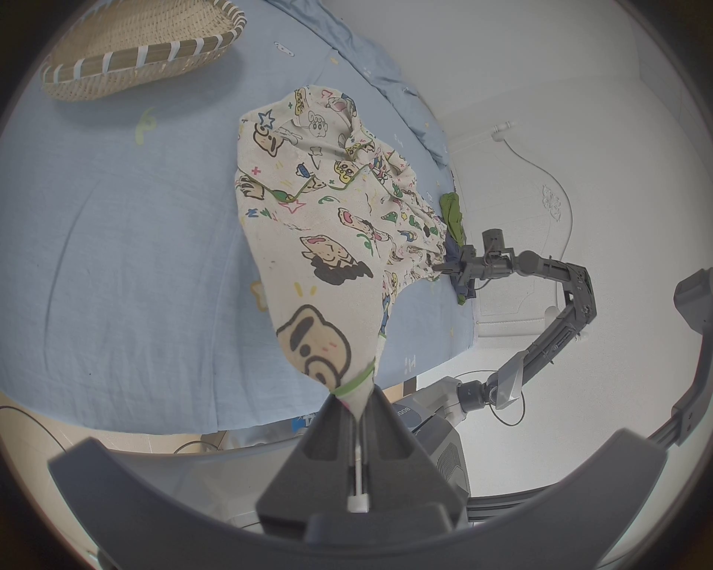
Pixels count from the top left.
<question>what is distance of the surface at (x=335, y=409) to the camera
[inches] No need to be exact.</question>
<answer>3 in.</answer>
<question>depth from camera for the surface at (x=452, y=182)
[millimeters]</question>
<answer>1080 mm.</answer>
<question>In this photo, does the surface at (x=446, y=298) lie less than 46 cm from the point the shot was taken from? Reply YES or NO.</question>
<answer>NO.</answer>
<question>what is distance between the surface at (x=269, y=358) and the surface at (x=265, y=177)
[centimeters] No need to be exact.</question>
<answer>18 cm.</answer>
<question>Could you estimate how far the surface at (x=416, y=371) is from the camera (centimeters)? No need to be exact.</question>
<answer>39 cm.</answer>
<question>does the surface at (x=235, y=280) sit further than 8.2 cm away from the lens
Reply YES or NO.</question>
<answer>YES.</answer>
